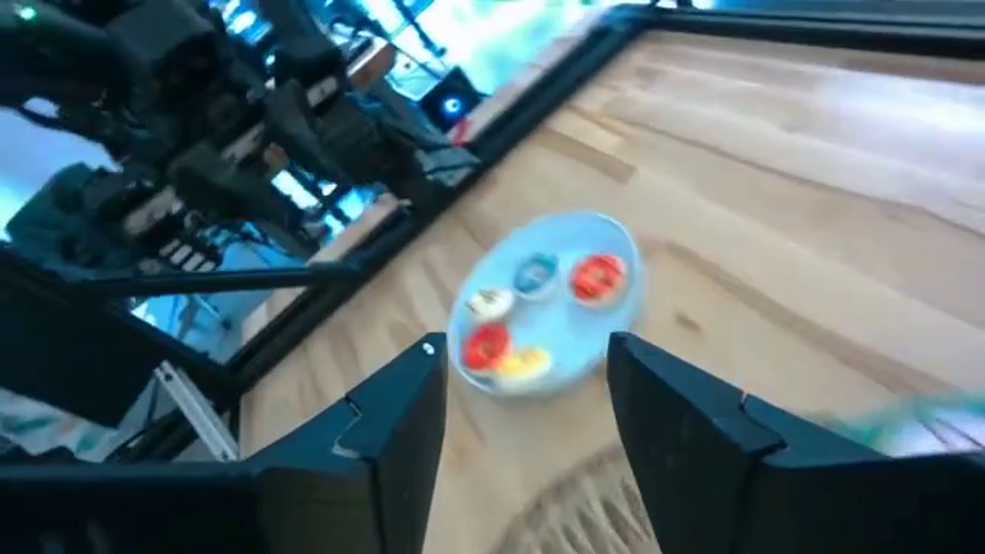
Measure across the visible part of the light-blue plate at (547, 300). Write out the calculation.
Actual span ≈ 18.6 cm
Edges: (468, 382), (624, 226)
Apparent span = sqrt((624 - 468)^2 + (382 - 226)^2) = 221 px
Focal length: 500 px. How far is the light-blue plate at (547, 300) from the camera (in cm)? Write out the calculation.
Distance from the camera = focal length * actual span / apparent span = 500 * 18.6 / 221 = 42.1 cm
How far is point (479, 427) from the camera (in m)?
0.405
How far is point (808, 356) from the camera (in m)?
0.297
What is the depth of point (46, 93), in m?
0.288
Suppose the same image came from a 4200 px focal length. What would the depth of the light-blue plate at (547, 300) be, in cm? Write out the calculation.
Distance from the camera = focal length * actual span / apparent span = 4200 * 18.6 / 221 = 353.5 cm
